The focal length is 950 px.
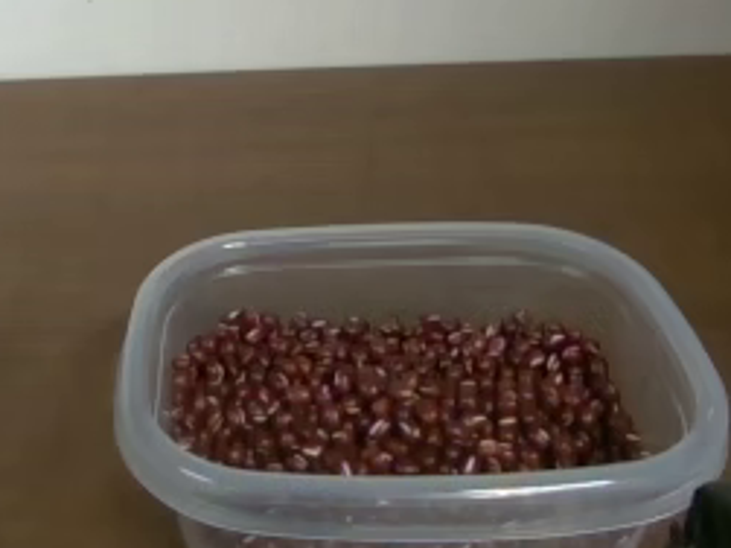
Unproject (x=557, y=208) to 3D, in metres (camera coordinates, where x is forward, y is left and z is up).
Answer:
(0.484, -0.093, 0.033)

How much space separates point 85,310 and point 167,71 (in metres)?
0.26

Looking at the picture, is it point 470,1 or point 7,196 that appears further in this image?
point 470,1

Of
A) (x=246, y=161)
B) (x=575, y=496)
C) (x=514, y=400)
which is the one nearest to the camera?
(x=575, y=496)

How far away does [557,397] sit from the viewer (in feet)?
0.99

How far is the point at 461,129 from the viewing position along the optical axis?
21.69 inches

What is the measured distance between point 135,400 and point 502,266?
0.443 ft

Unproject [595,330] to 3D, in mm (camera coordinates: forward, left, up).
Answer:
(320, -72, -17)

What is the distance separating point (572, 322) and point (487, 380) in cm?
4.2

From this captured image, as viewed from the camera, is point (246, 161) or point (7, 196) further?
point (246, 161)

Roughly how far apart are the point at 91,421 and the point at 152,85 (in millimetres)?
303

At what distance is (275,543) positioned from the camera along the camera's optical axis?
0.25m

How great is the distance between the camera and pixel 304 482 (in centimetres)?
23.2

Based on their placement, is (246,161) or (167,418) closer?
(167,418)

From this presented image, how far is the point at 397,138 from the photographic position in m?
0.54

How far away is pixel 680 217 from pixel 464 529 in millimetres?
290

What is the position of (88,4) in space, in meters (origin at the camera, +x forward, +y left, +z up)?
(0.575, 0.177, 0.172)

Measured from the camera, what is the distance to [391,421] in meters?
0.28

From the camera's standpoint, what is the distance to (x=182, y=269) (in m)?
0.30

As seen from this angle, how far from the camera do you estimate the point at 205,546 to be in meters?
0.26

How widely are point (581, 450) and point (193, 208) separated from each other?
0.822ft

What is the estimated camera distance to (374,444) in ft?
0.91

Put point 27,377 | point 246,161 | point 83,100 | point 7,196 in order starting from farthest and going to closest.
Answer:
point 83,100 > point 246,161 > point 7,196 > point 27,377
